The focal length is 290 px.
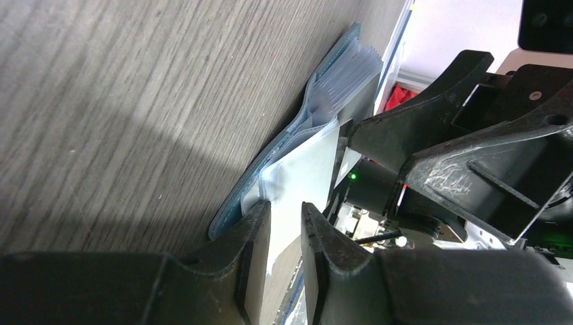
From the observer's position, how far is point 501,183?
0.15m

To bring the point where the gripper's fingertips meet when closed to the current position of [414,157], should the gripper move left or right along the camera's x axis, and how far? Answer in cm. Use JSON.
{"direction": "right", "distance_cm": 6.1}

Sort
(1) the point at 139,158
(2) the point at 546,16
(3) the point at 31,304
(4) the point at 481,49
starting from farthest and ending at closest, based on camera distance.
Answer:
(4) the point at 481,49 > (2) the point at 546,16 > (1) the point at 139,158 > (3) the point at 31,304

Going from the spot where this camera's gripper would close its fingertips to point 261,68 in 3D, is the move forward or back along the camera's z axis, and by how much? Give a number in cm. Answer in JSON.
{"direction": "back", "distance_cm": 4.4}

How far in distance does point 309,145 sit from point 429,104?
97 millimetres

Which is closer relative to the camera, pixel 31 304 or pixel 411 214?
pixel 31 304

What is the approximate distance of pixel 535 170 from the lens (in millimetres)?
153

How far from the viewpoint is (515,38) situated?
0.43 meters

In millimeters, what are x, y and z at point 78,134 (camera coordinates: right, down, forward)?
(-38, -5, 53)

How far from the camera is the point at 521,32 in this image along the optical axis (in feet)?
0.65

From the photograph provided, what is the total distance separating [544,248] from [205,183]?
28.7cm

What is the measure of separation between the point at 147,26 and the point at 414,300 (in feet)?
0.21

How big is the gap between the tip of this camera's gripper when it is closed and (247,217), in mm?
41

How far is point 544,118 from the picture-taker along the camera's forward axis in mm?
141

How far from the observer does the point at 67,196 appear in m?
0.06

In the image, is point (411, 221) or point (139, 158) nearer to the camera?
point (139, 158)

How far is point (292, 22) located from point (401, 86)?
571 millimetres

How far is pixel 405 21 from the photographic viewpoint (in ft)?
1.43

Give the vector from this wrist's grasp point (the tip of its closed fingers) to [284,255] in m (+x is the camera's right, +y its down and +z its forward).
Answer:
(0.001, 0.061, 0.103)

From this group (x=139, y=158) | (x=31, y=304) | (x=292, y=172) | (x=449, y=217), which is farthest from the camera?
(x=449, y=217)

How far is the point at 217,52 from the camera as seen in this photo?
8.0cm

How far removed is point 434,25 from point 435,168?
451mm

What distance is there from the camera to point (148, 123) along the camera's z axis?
67mm

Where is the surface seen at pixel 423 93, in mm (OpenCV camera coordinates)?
(94, -48, 199)

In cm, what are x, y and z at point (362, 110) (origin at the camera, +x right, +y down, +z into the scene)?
(4.6, -3.2, 17.6)

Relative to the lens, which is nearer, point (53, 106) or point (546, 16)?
point (53, 106)

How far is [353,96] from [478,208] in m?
0.09
